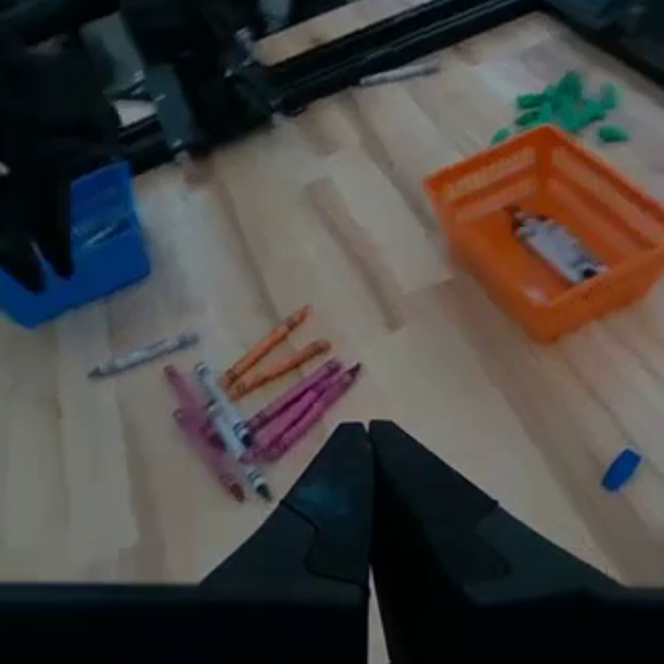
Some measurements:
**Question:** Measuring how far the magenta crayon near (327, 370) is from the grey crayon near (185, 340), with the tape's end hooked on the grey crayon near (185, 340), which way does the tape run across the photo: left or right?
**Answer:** right

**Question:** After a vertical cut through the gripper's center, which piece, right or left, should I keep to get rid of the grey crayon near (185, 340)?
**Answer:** right

